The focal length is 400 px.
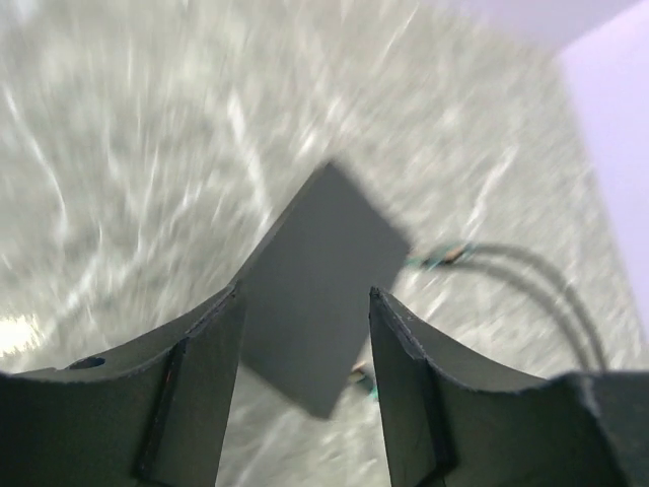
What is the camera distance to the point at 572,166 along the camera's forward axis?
619 millimetres

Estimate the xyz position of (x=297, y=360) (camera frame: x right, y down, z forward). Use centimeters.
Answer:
(-1.6, 7.0, 24.3)

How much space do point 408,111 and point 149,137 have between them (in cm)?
26.3

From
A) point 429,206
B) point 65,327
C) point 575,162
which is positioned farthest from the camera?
point 575,162

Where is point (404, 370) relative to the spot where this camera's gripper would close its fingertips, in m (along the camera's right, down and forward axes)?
(0.024, 0.011, -0.060)

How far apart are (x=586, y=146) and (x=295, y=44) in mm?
583

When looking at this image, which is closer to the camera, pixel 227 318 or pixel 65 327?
pixel 227 318

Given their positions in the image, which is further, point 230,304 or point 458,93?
point 458,93

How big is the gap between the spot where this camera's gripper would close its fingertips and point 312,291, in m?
0.11

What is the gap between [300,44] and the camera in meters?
0.34

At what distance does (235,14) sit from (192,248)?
19.4 cm

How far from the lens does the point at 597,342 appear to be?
1.742 feet

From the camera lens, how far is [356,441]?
11.14 inches

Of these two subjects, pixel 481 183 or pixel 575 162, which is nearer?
pixel 481 183

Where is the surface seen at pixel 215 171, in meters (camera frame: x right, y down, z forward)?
(-0.073, -0.050, 0.269)

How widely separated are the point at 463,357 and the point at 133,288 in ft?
0.65

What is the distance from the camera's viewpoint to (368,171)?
0.35 metres

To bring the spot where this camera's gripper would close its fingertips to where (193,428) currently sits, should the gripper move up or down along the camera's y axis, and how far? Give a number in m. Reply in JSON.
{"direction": "down", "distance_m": 0.025}

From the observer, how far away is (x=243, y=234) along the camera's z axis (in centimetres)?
27.0

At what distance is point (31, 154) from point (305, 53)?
227 millimetres

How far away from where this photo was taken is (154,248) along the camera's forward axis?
0.24 meters

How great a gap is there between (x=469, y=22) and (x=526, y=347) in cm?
42.5

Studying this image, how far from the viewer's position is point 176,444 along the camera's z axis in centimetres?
8.2

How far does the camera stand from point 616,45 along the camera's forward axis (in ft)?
2.11

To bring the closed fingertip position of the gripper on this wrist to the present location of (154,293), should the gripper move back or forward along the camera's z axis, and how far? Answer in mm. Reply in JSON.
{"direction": "forward", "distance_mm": 81}

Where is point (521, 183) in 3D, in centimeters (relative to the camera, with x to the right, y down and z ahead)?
(25.7, -8.1, 51.0)

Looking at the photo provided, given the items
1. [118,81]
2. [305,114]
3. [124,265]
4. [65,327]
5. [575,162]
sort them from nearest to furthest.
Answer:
1. [65,327]
2. [124,265]
3. [118,81]
4. [305,114]
5. [575,162]
